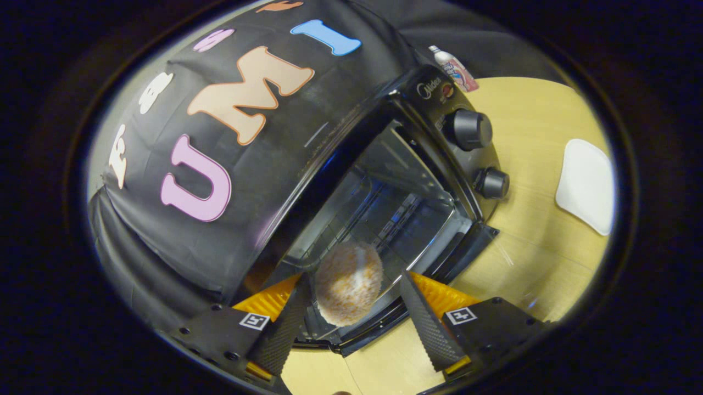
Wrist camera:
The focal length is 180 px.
Which is farther from the spot the photo was taken from, the point at (496, 264) or the point at (420, 299)? the point at (496, 264)
the depth at the black toaster oven at (426, 117)? It may not be in the frame, in which case answer unknown. 0.096 m
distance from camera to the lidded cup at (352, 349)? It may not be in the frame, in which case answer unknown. unknown
Find the real distance, not the image one, between the point at (363, 303) and the point at (415, 125). 0.150 m
